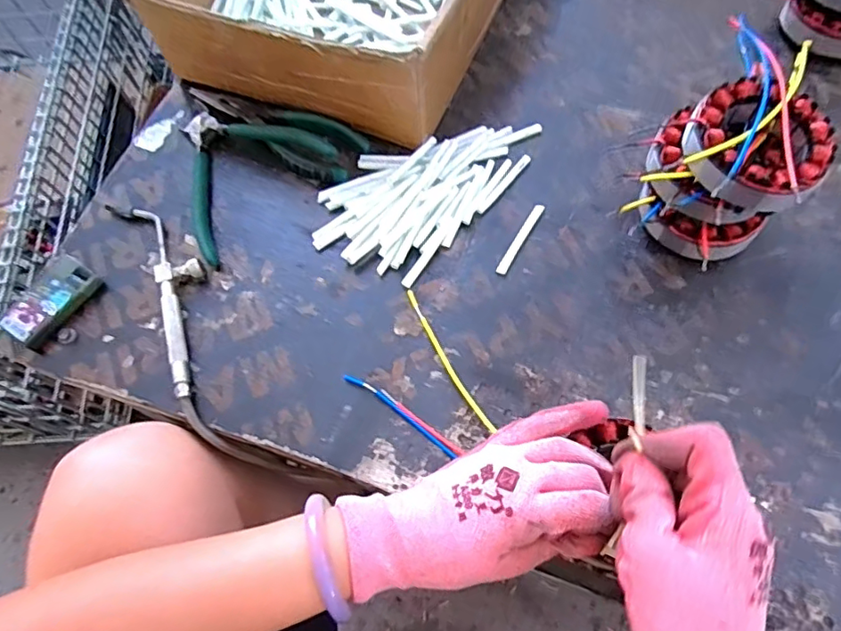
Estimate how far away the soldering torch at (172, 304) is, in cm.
40.9
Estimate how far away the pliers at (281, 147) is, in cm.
43.6
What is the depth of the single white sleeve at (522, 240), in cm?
42.7
